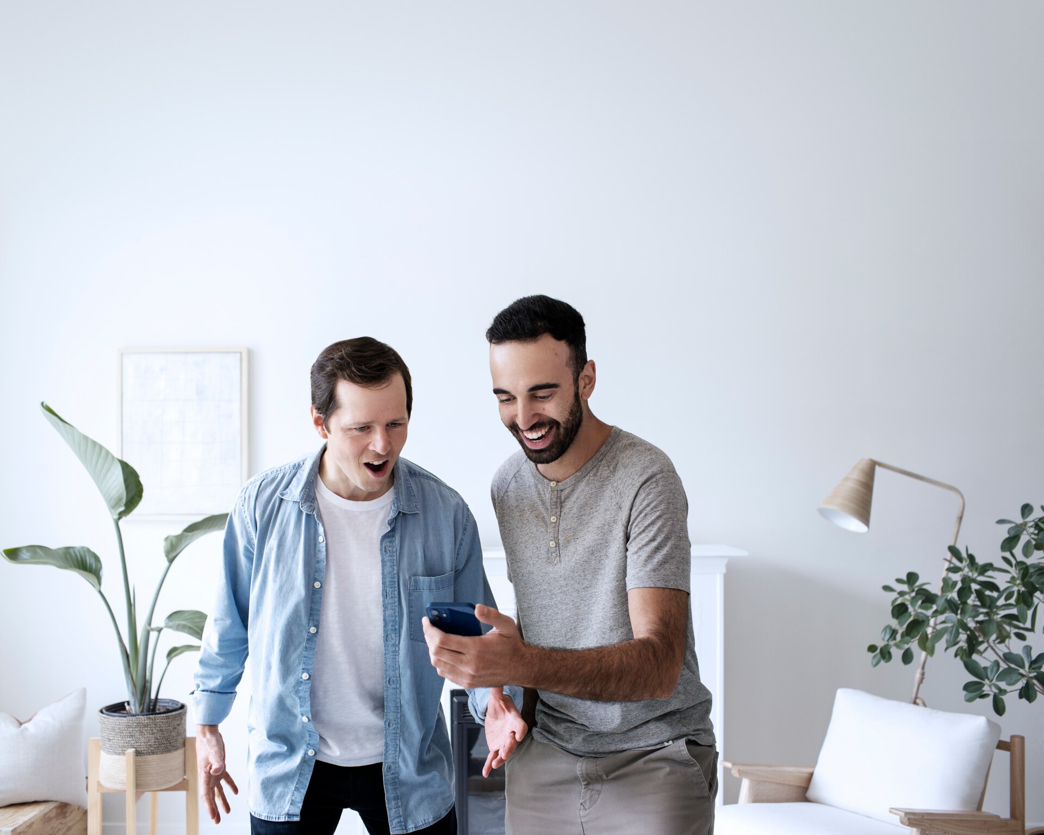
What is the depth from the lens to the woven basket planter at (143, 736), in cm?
266.8
